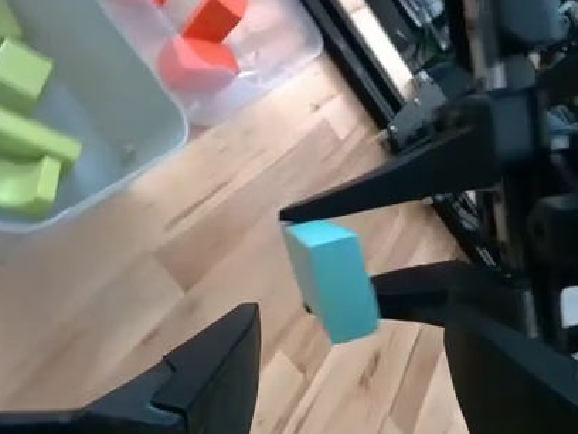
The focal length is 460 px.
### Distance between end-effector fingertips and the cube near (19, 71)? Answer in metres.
0.289 m

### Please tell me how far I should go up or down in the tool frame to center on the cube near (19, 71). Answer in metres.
0.062 m up

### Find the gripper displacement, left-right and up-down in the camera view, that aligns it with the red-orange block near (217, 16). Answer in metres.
0.101 m left, 0.107 m up

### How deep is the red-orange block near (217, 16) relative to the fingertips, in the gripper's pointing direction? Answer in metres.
0.331 m

